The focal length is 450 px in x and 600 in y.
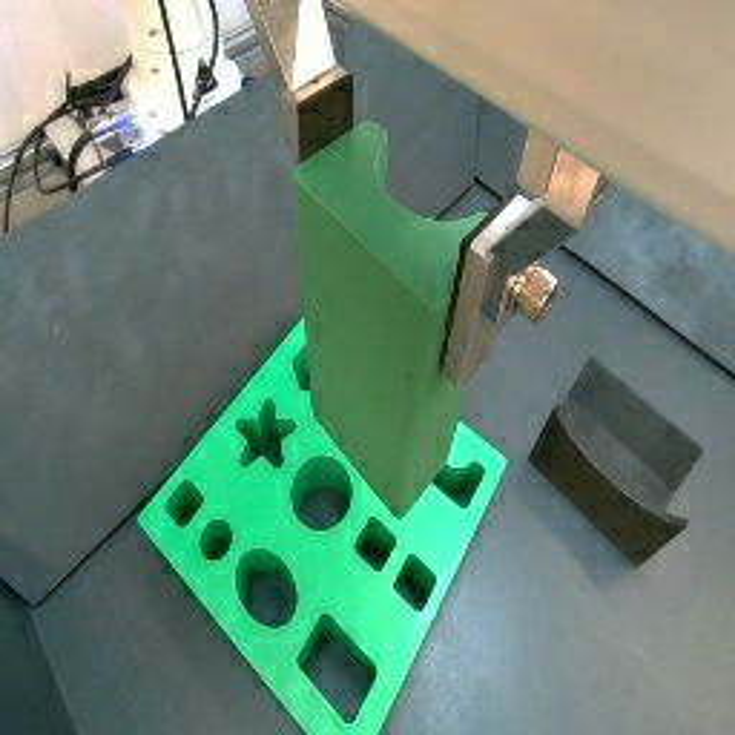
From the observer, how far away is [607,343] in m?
0.536

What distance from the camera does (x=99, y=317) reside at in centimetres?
40.5

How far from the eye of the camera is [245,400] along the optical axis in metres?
0.433

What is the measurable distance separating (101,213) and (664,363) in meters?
0.612

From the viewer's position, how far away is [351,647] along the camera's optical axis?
35.8 cm

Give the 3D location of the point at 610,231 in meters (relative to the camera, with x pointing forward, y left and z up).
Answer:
(0.558, -0.315, 0.131)

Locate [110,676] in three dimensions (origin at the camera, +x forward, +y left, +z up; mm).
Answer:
(371, 207, -191)

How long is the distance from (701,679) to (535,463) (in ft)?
0.602

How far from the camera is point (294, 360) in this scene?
18.14 inches

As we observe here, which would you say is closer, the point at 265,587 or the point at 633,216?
the point at 265,587

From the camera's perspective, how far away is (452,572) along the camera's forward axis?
36.4cm

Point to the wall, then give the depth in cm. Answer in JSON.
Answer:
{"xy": [116, 259], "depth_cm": 41.2}

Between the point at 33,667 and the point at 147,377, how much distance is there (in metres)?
0.197

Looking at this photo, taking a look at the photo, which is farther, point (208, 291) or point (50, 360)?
point (208, 291)

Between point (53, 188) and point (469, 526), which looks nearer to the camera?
point (469, 526)

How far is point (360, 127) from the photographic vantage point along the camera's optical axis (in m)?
0.150

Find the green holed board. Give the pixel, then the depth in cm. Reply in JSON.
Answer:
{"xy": [225, 478], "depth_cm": 39.8}

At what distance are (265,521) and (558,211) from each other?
332 millimetres

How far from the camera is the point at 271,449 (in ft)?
1.516
